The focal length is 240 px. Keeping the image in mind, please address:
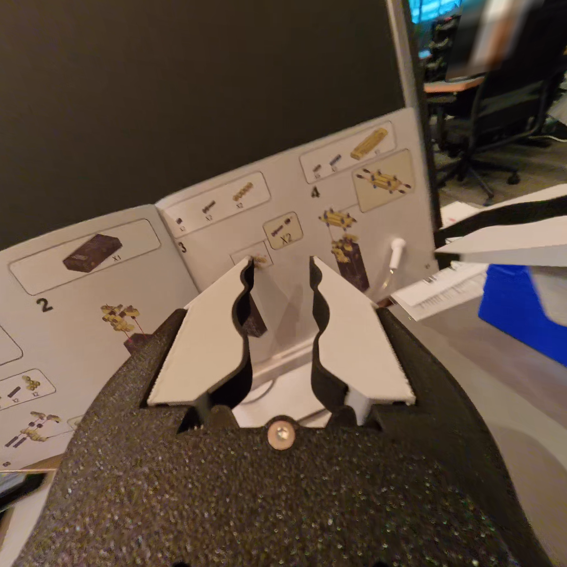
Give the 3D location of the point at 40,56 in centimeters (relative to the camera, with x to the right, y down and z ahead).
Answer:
(-11.8, -11.0, 11.6)

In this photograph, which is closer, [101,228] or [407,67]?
[101,228]

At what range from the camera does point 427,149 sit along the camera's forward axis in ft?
0.579

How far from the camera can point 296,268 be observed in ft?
0.544

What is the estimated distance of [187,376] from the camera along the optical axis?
0.224 ft

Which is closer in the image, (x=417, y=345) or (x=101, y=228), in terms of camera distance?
(x=417, y=345)

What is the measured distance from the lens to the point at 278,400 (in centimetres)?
29.5

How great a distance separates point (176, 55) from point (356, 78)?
107mm

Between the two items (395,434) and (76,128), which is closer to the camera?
(395,434)

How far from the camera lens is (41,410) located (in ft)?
0.505

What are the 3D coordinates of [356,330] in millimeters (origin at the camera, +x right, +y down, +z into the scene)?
(26, 17, 84)

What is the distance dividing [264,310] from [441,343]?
0.259 m

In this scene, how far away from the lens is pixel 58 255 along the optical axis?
0.131 meters

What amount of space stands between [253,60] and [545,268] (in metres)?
0.191

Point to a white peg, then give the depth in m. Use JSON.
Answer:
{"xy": [397, 248], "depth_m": 0.182}

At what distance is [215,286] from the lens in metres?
0.106

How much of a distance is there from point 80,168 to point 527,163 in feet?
9.491

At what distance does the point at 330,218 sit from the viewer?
16.5 centimetres
